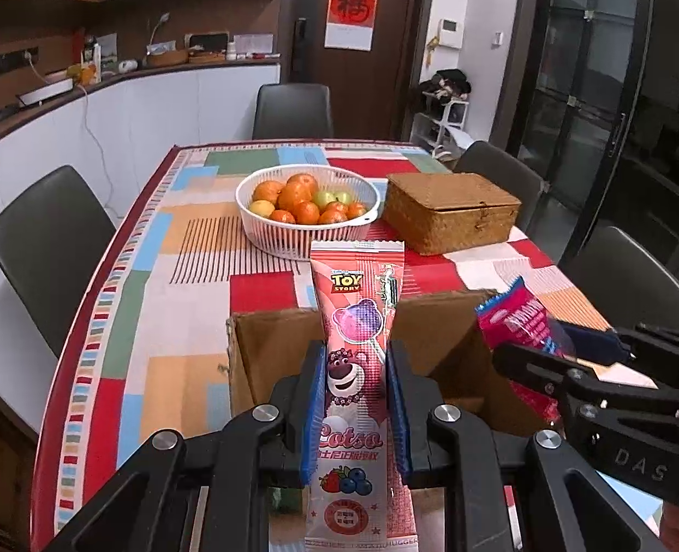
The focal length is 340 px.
Verify: pixel column 467, row 51 has smaller depth from the camera than pixel column 201, row 13. Write 1 for yes and 0 for no. Answer: 0
How far apart are pixel column 409, row 279 and pixel column 467, row 51 in real space, point to point? Measure in centimetres. Answer: ~217.0 cm.
What depth does the camera see pixel column 426, row 11 at? Measure in centimetres. Answer: ~170.2 cm.
Is pixel column 132, row 326 less than 100 cm out from the lens? Write 1 for yes and 0 for no. Answer: 1
Pixel column 201, row 13 from pixel column 272, row 238, distance? Measure in centimetres. Answer: ~191.8 cm.
Camera distance of pixel column 272, row 238? Measure in centimetres. Answer: ~51.8 cm.
How far from the camera would you say pixel column 422, row 248 is? Measure in centimetres. Answer: ~58.0 cm.
